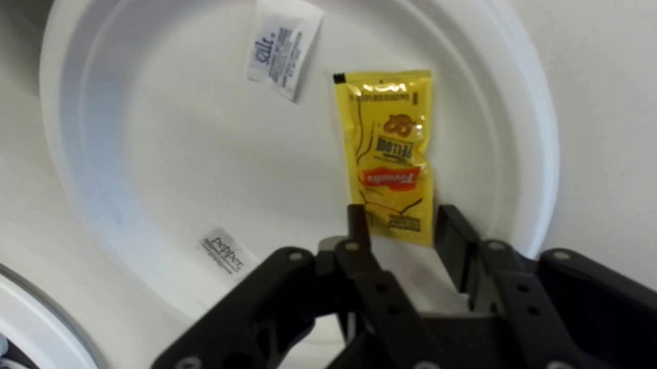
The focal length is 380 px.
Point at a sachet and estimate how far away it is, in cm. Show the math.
Pixel: (393, 138)
Endpoints: (346, 160), (426, 158)
Size in the image = √((426 − 346)² + (160 − 158)²) = 80 px
Physical size ≈ 3.4 cm
Depth = focal length × physical size / size in the image = 380 × 3.4 / 80 = 16.1 cm
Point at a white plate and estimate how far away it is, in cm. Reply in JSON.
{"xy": [539, 133], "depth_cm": 12.7}
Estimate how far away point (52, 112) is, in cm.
17.2
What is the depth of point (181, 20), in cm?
15.4
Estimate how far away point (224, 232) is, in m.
0.207
